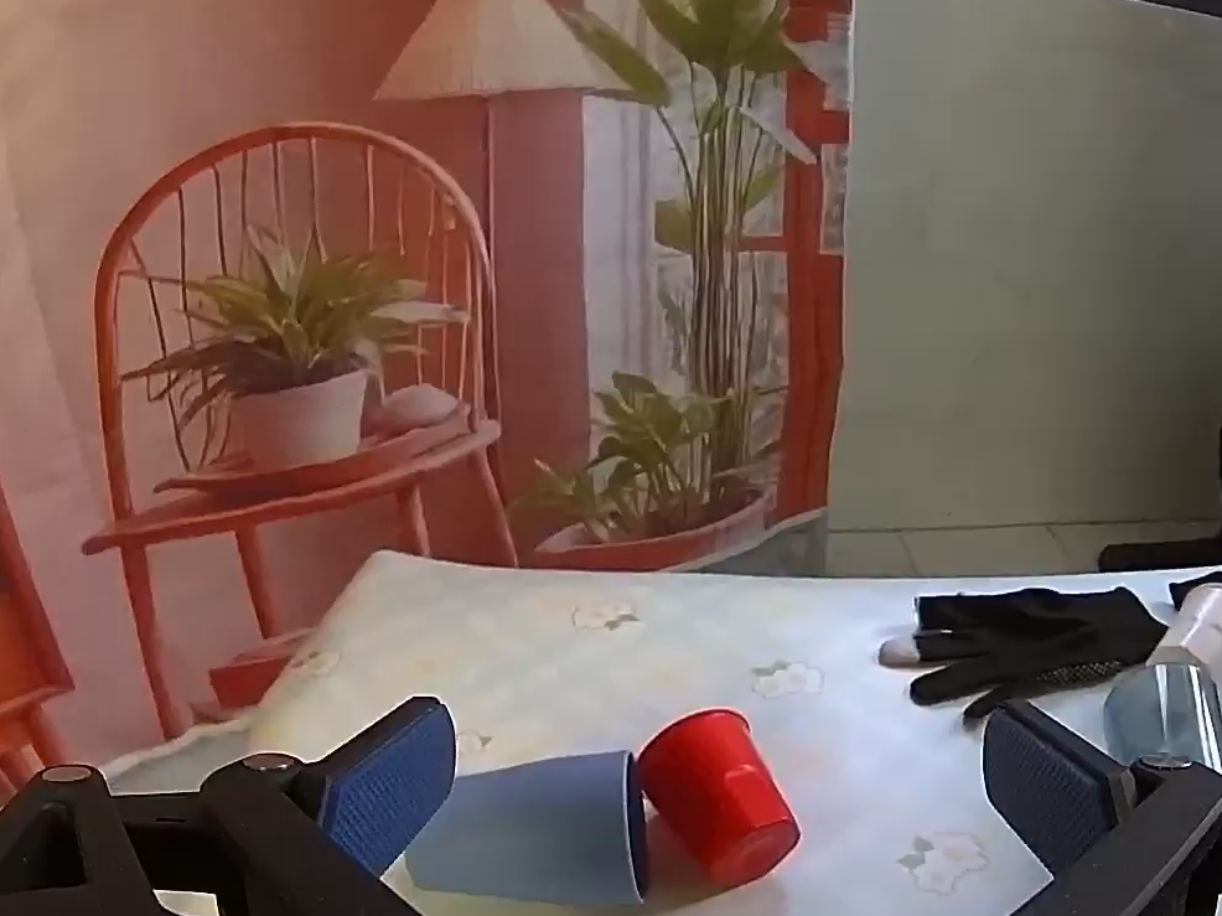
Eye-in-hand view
The estimated width of the red cup at (x=708, y=781) is 5.3cm.
Between the red cup at (x=708, y=781) and the blue cup at (x=536, y=832), the distance is 8.2cm.
The blue cup at (x=536, y=832) lies at roughly 37.6cm from the camera.
